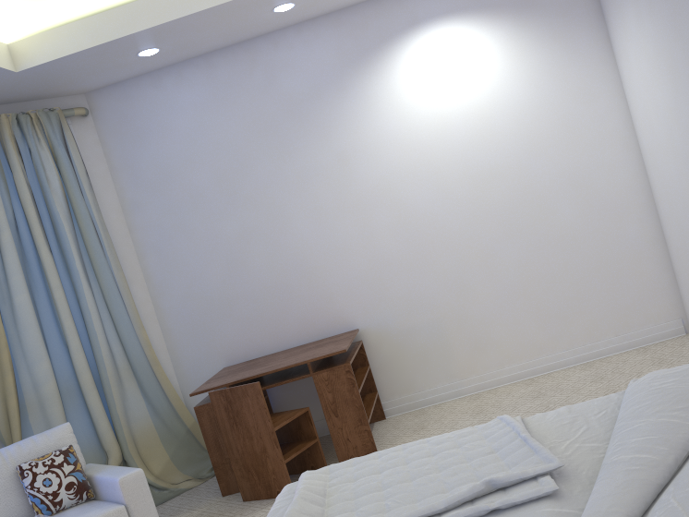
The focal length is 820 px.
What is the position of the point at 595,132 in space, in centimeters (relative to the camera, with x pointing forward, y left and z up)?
(490, -152, 76)

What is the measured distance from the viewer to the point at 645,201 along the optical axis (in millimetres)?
4894

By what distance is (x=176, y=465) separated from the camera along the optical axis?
5049 mm

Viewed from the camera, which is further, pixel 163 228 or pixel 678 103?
pixel 163 228

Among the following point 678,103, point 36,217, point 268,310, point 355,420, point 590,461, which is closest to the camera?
point 590,461

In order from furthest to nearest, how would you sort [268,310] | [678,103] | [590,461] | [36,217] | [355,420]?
[268,310] > [36,217] > [355,420] > [678,103] > [590,461]

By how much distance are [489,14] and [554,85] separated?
0.58 metres

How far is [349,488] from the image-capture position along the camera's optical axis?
2.15 metres

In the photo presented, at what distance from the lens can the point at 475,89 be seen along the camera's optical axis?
16.3 ft

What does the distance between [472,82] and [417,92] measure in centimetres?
34

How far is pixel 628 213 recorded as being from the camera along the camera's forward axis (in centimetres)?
491

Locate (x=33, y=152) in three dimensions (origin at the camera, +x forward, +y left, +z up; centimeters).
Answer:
(488, 181, 62)

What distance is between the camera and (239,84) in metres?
5.12

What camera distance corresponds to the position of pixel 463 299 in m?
5.05

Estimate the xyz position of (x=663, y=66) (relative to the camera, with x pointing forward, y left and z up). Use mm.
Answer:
(4026, -1585, 952)

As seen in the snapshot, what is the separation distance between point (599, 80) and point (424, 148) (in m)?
1.12

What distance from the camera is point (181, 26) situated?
4.44 meters

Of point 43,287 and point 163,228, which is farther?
point 163,228

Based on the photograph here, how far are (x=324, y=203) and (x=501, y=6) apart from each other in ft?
5.23

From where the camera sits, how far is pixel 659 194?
4.74m

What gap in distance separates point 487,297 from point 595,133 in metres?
1.19

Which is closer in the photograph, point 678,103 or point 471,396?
point 678,103

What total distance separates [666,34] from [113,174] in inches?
131
